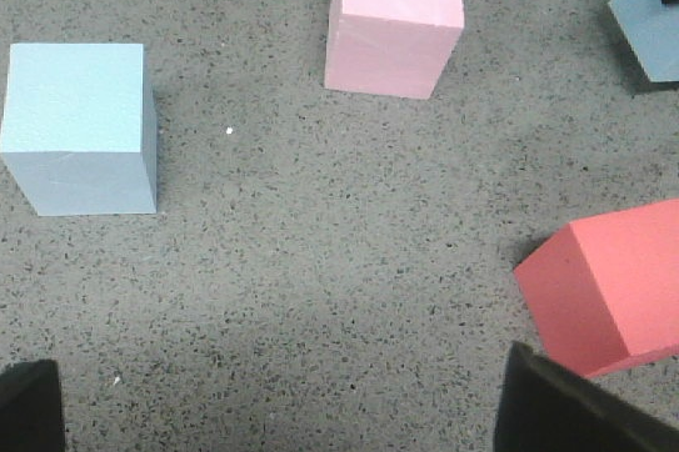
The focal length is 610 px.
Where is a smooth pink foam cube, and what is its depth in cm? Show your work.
Position in the image: (394, 33)
Edge pixels: (328, 41), (455, 41)
Apparent span = 455 − 328 = 127 px
True span ≈ 6.6 cm
Distance = focal length × true span / apparent span = 610 × 6.6 / 127 = 31.7 cm
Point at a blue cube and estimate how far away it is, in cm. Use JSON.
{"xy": [76, 145], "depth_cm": 26.5}
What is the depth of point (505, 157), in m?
0.350
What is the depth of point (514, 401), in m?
0.095
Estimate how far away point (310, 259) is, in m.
0.318
